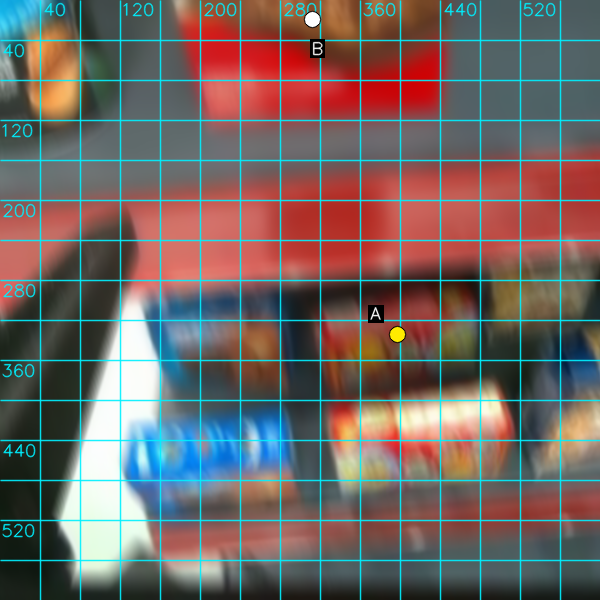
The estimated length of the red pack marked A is 14.8 cm.
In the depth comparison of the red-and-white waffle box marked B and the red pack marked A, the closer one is the red-and-white waffle box.
